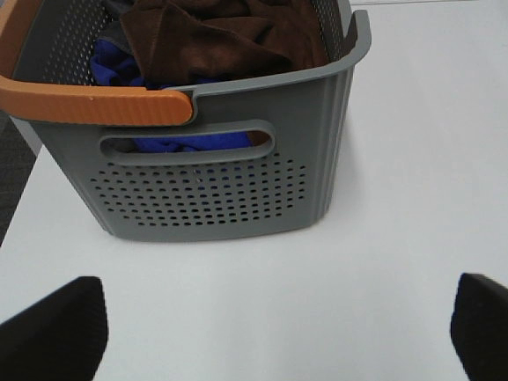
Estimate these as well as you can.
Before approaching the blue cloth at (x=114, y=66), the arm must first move 17 cm to the left and 3 cm up.
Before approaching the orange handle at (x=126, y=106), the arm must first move 9 cm to the left and 3 cm up.
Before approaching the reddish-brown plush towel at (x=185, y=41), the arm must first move 9 cm to the left and 6 cm up.
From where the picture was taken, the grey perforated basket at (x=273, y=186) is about 36 cm away.
